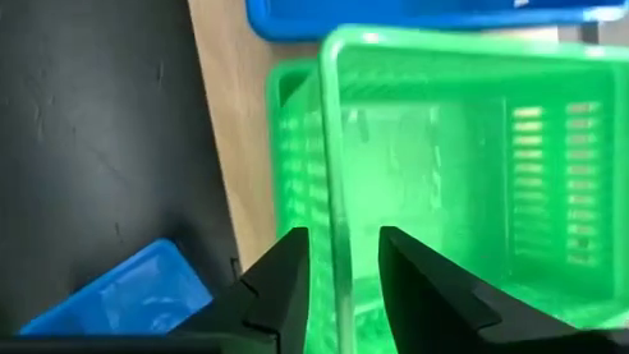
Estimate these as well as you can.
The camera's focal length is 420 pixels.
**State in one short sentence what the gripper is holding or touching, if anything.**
The gripper's open fingers are on either side of a green basket's rim, but they don't appear to be gripping it.

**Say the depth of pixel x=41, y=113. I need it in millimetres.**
~296 mm

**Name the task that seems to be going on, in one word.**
Unstacking

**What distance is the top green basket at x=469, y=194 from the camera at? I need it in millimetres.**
~214 mm

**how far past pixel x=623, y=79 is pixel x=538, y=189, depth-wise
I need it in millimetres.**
~38 mm

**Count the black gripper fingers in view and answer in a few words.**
Two gripper fingers.

